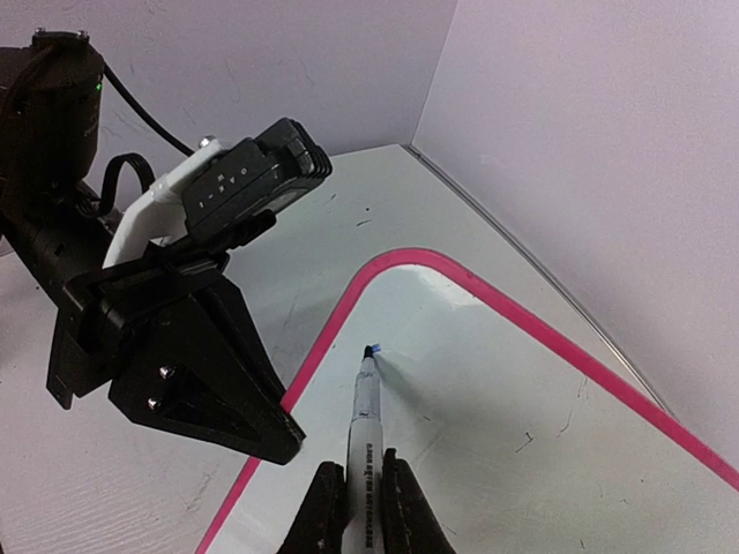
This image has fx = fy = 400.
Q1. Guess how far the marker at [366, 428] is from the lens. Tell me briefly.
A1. 0.103 m or so.

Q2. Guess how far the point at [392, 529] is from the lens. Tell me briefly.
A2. 0.067 m or so.

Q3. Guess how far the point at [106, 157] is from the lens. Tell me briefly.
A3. 0.404 m or so.

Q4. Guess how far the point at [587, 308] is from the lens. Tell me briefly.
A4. 0.527 m or so.

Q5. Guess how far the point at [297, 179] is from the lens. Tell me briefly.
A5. 0.123 m or so.

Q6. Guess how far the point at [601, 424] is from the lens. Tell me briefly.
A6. 0.111 m or so.

